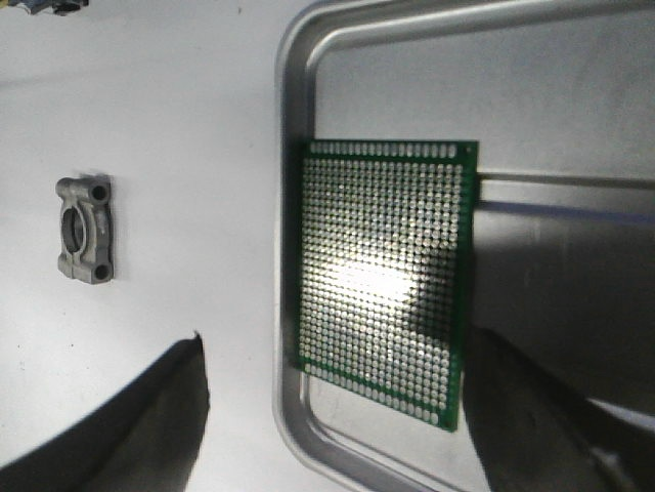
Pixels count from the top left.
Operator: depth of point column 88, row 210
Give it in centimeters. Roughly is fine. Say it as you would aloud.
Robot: twenty-five centimetres
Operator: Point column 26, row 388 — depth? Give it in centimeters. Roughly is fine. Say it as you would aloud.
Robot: thirty-seven centimetres
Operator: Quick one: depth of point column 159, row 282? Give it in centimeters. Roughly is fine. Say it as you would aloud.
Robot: twenty-four centimetres
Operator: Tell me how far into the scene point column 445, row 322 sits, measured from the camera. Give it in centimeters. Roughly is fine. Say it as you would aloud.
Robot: fourteen centimetres
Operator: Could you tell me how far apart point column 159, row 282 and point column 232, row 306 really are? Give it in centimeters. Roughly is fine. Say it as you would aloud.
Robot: five centimetres
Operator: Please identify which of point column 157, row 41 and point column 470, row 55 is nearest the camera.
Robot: point column 470, row 55
